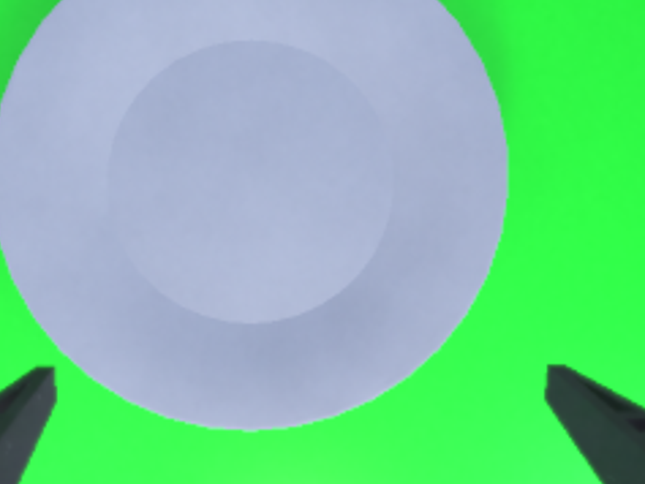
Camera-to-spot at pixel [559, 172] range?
Approx. 441 millimeters
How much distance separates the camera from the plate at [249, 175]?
Approx. 419 millimeters
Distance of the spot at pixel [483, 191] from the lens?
Approx. 420 millimeters
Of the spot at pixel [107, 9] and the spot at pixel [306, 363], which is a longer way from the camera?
The spot at pixel [306, 363]
